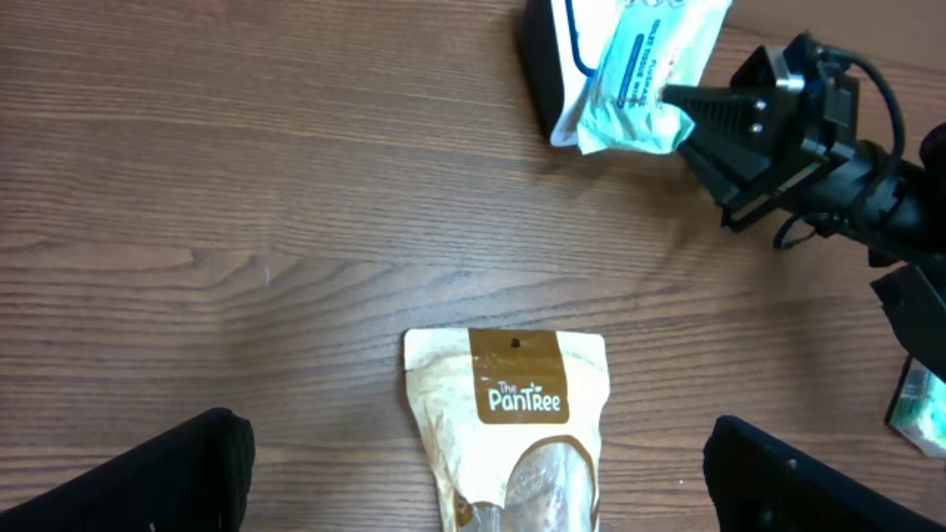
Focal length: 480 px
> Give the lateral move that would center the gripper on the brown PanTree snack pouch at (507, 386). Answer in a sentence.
The lateral move that lines the hand up with the brown PanTree snack pouch is 2.1cm to the right.
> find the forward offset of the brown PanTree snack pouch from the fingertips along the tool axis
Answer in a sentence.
The brown PanTree snack pouch lies ahead of the gripper tips, along the gripper axis, by 17.8cm.
